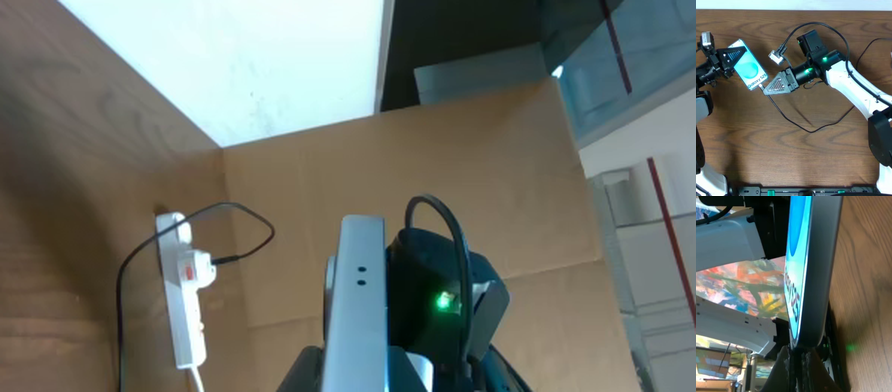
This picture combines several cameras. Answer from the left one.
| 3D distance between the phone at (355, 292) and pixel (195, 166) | 0.85 meters |
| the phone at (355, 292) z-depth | 0.09 meters |
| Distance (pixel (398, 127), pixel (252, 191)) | 0.35 meters |
